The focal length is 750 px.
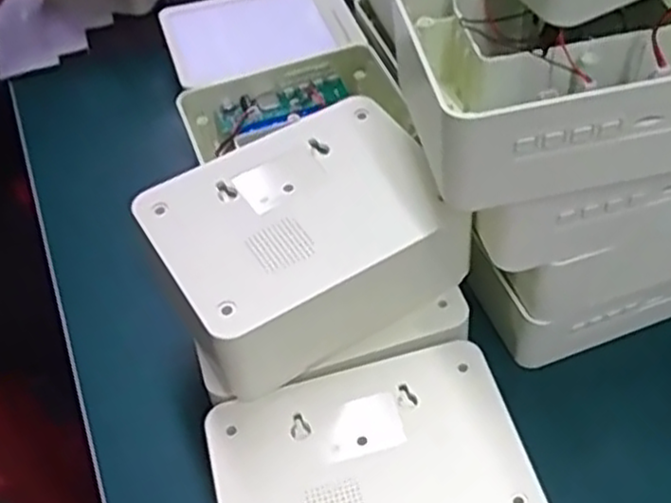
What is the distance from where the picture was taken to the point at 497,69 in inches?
12.31

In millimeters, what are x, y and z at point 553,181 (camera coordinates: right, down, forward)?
(88, -28, 304)

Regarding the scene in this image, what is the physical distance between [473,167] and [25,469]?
1012 millimetres

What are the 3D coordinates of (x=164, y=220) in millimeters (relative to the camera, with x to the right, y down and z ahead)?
(-82, -15, 366)

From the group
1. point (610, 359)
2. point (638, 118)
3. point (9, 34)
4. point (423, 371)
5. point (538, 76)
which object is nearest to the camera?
point (638, 118)

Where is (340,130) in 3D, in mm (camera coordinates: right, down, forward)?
(3, -62, 394)

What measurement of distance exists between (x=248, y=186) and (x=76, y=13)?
345 millimetres

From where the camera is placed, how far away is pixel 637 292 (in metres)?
0.394

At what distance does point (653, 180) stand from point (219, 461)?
231 millimetres

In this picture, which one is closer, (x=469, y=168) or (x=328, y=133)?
(x=469, y=168)

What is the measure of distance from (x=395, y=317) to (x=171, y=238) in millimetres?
116

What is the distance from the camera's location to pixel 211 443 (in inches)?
13.87

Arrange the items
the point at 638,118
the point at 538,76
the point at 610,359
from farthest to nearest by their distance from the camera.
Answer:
the point at 610,359
the point at 538,76
the point at 638,118

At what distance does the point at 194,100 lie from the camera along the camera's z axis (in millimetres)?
517

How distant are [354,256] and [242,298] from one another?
5.3 centimetres

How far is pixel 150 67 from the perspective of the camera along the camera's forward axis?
1.945 feet

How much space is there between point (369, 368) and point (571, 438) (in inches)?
4.60

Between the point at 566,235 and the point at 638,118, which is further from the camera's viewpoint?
the point at 566,235

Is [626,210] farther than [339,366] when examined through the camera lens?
No

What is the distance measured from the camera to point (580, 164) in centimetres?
29.9

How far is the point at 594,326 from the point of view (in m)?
0.405

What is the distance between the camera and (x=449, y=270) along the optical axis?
0.378 meters

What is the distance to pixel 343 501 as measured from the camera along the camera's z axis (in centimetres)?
32.5
